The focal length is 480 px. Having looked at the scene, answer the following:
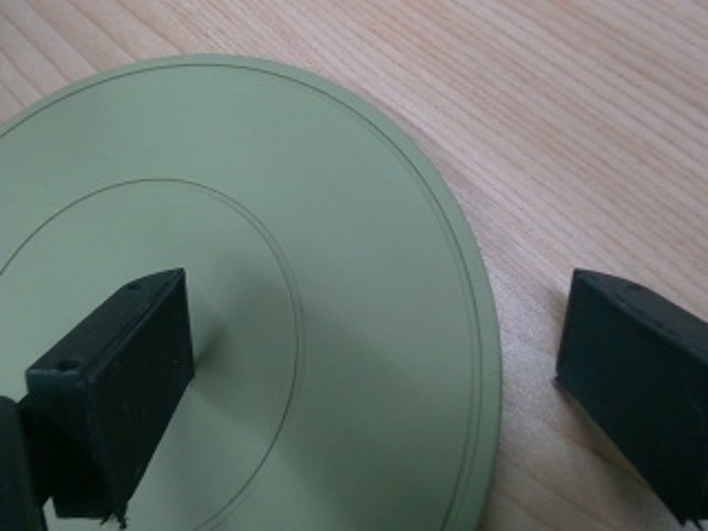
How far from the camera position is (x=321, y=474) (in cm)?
9.5

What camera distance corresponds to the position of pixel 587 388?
0.271 feet

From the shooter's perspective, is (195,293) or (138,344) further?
(195,293)

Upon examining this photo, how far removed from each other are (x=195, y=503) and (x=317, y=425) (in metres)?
0.03

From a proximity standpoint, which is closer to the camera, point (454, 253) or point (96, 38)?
point (454, 253)

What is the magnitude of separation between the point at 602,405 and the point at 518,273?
1.52 inches

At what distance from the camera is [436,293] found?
10.1 centimetres

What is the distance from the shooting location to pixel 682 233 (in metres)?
0.11

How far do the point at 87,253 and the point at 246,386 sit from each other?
0.176ft

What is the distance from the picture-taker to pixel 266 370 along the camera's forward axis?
10.2 centimetres

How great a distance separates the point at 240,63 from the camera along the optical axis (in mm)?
127

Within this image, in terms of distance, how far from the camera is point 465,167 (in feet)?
0.40

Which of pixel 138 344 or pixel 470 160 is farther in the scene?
pixel 470 160

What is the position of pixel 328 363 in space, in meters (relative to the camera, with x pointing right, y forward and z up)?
(-0.005, 0.100, -0.021)

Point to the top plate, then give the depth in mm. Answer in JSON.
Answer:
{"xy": [310, 222], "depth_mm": 110}

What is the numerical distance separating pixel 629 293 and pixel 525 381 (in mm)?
35

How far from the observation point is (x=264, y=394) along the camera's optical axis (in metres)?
0.10

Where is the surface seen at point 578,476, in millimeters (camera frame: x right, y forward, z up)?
(45, 98, -43)
